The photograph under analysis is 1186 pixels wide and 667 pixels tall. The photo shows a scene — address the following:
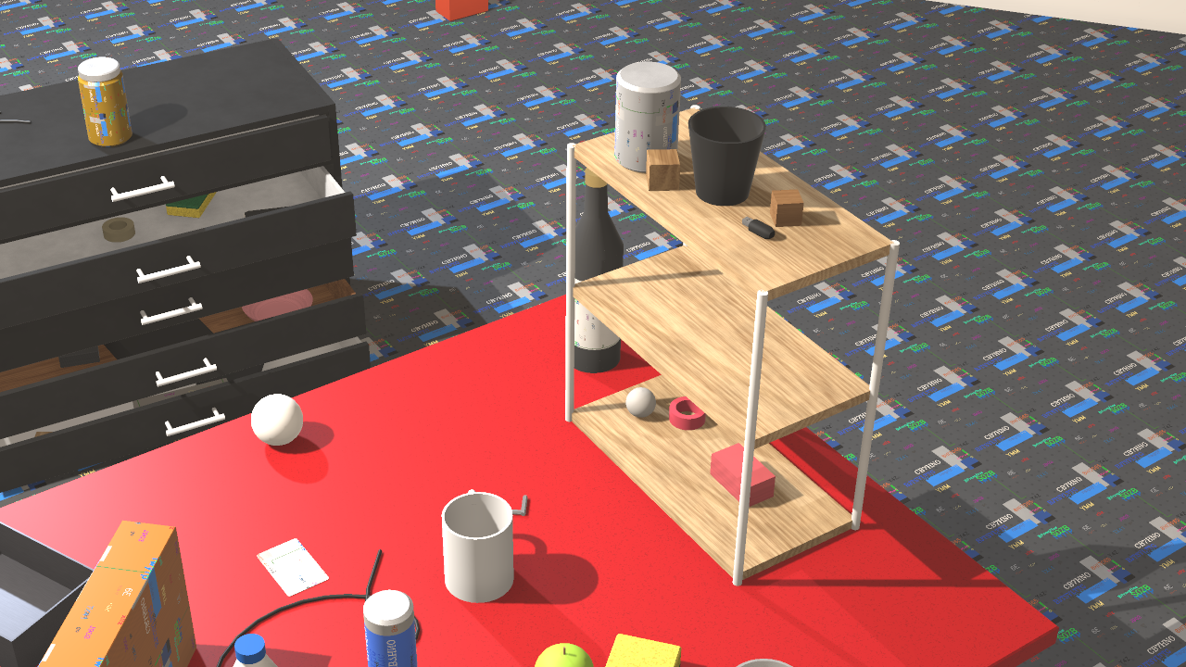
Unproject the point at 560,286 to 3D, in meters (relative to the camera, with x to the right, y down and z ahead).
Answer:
(-0.070, -0.100, 3.607)

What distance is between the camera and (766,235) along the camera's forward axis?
1.85 m

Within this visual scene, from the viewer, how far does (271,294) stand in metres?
3.14

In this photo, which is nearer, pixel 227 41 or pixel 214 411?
pixel 214 411

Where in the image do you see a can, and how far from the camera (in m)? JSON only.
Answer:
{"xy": [646, 112], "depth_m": 1.923}

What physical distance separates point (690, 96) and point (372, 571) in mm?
2518

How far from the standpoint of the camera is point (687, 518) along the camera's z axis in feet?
6.85

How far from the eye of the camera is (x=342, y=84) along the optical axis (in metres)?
4.35

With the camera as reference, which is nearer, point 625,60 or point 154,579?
point 154,579

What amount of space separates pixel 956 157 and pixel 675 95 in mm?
2302

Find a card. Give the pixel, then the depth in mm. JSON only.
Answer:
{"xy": [292, 567], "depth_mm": 2026}

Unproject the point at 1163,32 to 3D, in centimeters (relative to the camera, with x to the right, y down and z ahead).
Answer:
(156.8, -82.7, 466.6)

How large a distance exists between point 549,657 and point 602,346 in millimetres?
596

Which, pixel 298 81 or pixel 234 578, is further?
pixel 298 81

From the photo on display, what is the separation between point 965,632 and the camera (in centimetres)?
195.6

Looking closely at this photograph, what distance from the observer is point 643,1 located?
4.78 meters

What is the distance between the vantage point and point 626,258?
369.9 cm

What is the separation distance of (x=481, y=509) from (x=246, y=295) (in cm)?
125.6

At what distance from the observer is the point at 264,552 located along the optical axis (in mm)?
2046
